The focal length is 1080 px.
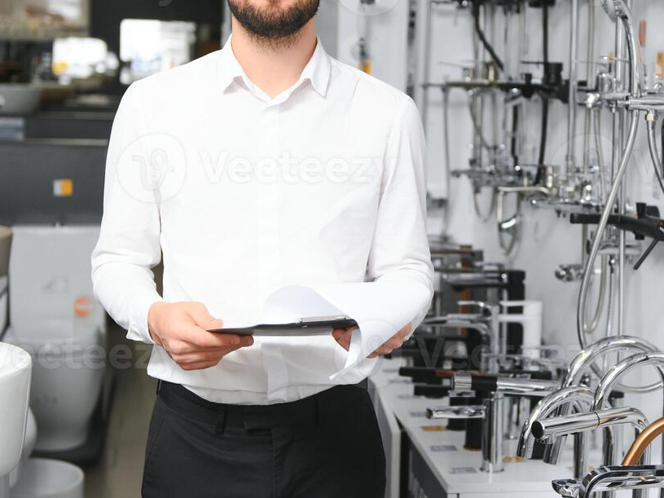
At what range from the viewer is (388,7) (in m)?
4.07

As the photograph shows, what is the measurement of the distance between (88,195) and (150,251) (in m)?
3.31

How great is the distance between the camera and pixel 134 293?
161 cm

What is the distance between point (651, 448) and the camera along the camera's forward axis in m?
2.33

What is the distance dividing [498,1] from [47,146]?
2373 millimetres

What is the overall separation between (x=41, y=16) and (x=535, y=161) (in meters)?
9.70

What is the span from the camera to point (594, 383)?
2.41 metres

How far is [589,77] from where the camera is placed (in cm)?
266

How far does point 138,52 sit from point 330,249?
428 inches

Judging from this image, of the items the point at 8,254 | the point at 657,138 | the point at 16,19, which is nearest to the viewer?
the point at 657,138

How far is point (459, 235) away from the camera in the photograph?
413 centimetres

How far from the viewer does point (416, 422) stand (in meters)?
2.73

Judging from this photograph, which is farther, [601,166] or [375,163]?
[601,166]

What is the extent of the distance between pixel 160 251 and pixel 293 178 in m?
0.27

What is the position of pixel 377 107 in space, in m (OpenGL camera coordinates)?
(0.07, 0.23, -1.75)

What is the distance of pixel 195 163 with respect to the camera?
1700 mm

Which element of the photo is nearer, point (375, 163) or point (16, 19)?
point (375, 163)

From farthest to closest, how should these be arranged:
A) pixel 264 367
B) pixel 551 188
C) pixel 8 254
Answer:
pixel 8 254 > pixel 551 188 > pixel 264 367

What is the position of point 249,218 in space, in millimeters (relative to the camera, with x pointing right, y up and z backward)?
(-127, 48, -1695)

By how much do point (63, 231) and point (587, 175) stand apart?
106 inches

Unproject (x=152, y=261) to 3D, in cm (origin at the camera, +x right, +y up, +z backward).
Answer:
(-28, -2, -175)

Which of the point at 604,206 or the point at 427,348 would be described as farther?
the point at 427,348

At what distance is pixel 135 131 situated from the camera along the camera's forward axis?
1.73 m
